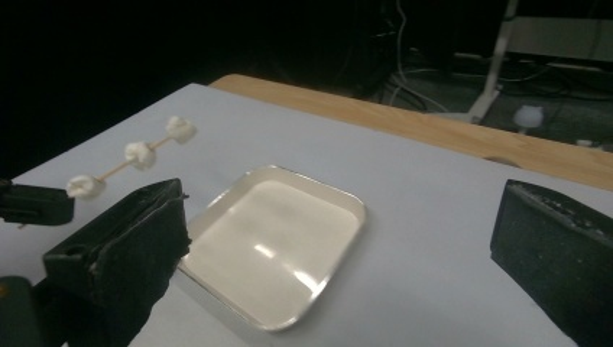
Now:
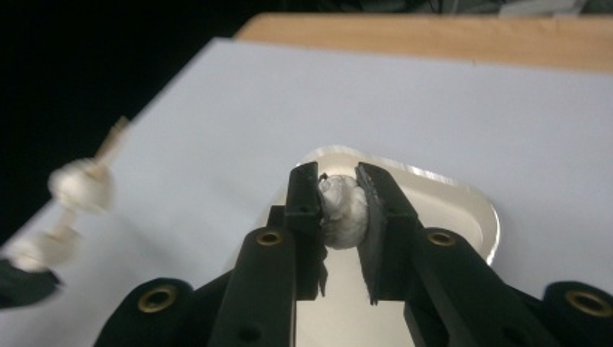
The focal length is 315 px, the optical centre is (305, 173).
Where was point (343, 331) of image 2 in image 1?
[258, 279]
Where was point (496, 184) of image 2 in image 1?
[373, 199]
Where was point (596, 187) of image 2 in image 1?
[425, 205]
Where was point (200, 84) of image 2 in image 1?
[173, 113]
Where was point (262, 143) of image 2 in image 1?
[219, 160]
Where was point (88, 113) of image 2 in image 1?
[52, 121]
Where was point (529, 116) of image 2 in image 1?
[400, 164]
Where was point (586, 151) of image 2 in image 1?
[425, 186]
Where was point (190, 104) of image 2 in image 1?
[162, 126]
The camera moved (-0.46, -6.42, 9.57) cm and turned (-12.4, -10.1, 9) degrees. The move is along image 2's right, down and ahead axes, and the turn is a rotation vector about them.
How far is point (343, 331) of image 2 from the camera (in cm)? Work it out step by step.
Same point in image 1: (258, 279)
Lens distortion: small
With the camera's turn undone = (258, 279) rotated by (12.4, 10.1, -9) degrees = (326, 208)
Disparity in y = 208 - 331 = -123 px
Pixels from centre = 208 - 173 = 35 px
Depth = (focal length × move down - pixels from centre × move ahead) / disparity = (315 × (-6.42) - 35 × 9.57) / (-123) = (-2022.3 - 334.95) / (-123) = -2357.25 / (-123) = 19.2 cm
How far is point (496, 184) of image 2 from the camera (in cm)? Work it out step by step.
Same point in image 1: (373, 199)
Lens distortion: small
With the camera's turn undone = (373, 199) rotated by (12.4, 10.1, -9) degrees = (433, 114)
Disparity in y = 114 - 184 = -70 px
Pixels from centre = 114 - 173 = -59 px
Depth = (focal length × move down - pixels from centre × move ahead) / disparity = (315 × (-6.42) - (-59) × 9.57) / (-70) = (-2022.3 - (-564.63)) / (-70) = -1457.67 / (-70) = 20.8 cm
